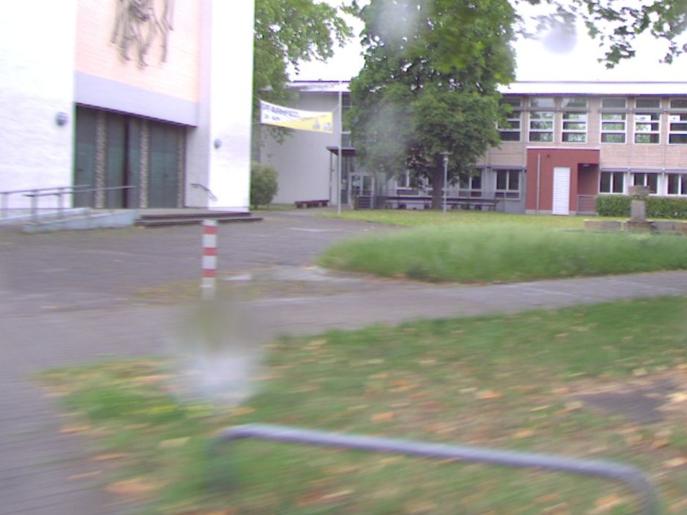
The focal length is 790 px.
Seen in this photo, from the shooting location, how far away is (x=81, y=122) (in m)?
26.1

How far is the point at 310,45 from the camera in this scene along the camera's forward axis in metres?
60.0

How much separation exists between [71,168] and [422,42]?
45.2 feet

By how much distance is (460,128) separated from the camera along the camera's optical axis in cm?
4264

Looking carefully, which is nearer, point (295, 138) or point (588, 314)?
point (588, 314)

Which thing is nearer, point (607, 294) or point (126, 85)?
point (607, 294)

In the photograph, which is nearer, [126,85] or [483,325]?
[483,325]

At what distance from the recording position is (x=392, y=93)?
44.3 meters

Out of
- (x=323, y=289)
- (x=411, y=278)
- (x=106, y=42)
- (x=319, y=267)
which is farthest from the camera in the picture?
(x=106, y=42)

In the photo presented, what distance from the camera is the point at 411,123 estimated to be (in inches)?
1736

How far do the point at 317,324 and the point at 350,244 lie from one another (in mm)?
6119

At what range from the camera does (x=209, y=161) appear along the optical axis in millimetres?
31929

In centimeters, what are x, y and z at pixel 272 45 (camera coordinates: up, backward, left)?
(1349, -5261, 460)

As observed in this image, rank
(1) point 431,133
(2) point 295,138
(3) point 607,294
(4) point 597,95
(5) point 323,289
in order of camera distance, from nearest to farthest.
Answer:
(3) point 607,294 < (5) point 323,289 < (1) point 431,133 < (4) point 597,95 < (2) point 295,138

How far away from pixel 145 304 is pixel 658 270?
939 centimetres

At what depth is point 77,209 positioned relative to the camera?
24.0 meters

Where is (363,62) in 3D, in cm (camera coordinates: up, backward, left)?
(1122, -4686, -124)

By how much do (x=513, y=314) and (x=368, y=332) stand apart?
190 cm

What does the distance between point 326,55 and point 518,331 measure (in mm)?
50734

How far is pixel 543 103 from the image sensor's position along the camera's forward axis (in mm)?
52885

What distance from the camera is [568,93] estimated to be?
52.3 meters

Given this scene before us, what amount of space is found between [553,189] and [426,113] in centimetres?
903

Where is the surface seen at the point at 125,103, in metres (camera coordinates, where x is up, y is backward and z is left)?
(4.97, -27.35, 7.14)
